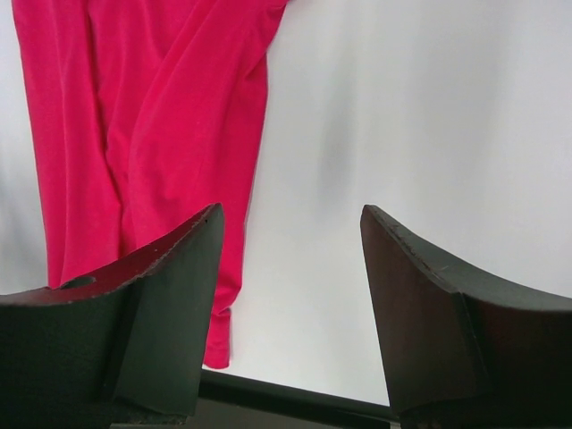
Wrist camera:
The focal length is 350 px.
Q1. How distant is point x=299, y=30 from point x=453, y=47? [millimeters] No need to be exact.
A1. Approximately 114 mm.

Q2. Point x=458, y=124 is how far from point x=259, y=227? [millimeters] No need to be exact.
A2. Approximately 177 mm.

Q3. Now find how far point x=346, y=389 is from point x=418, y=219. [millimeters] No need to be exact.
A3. Just about 176 mm.

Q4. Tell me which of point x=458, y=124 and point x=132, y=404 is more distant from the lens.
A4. Point x=458, y=124 is more distant.

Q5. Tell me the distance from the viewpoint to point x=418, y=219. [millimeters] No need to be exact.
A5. Close to 258 mm.

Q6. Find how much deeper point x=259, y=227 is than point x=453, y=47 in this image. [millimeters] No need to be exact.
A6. About 58 mm.

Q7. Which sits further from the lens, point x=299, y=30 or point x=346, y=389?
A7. Farther: point x=346, y=389

